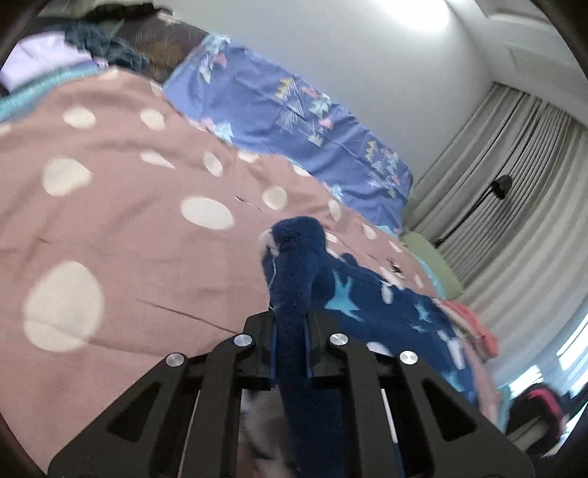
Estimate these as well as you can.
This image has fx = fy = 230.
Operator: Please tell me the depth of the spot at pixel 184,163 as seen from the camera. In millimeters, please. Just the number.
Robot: 399
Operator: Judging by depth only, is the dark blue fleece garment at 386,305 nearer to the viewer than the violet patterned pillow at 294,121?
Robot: yes
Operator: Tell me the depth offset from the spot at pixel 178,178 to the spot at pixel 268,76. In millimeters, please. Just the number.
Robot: 540
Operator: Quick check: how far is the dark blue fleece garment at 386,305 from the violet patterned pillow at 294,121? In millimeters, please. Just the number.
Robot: 911
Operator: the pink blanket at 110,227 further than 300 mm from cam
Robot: no
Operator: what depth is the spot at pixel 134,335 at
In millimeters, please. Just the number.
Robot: 106
